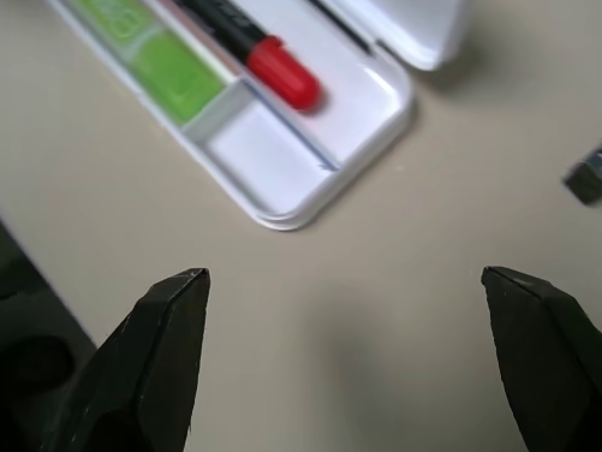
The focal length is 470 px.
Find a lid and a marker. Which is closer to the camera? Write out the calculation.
Lid: pixel (415, 11), depth ≈ 17.0 cm
Marker: pixel (257, 48), depth ≈ 20.0 cm
Compare the depths: 17.0 < 20.0
Answer: lid
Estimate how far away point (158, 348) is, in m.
0.089
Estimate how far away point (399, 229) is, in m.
0.195
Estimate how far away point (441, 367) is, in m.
0.184
